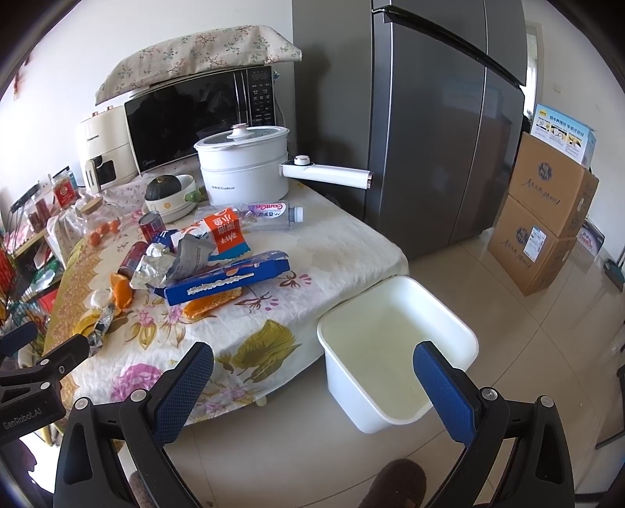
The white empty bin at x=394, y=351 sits 55.1 cm from the camera.
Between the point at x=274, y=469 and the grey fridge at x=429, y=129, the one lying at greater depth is the grey fridge at x=429, y=129.
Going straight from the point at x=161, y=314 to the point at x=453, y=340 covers 51.4 cm.
